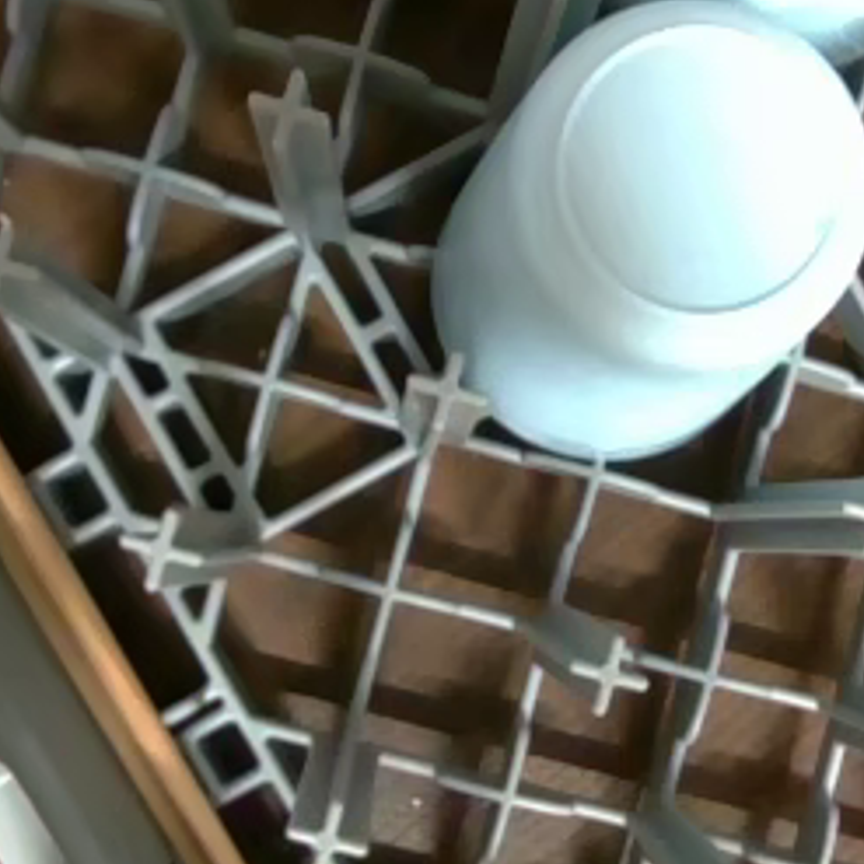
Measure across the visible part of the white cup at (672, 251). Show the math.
True size ≈ 5.5 cm
Endpoints: (523, 102), (778, 356)
Size in the image = sqrt((778 - 523)^2 + (356 - 102)^2) = 360 px
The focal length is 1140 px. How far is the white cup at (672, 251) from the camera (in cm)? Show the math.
Depth = focal length * true size / size in the image = 1140 * 5.5 / 360 = 17.4 cm
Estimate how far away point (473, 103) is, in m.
0.26
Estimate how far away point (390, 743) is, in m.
0.28
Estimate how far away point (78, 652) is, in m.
0.24
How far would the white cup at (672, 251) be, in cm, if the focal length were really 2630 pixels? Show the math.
Depth = focal length * true size / size in the image = 2630 * 5.5 / 360 = 40.2 cm
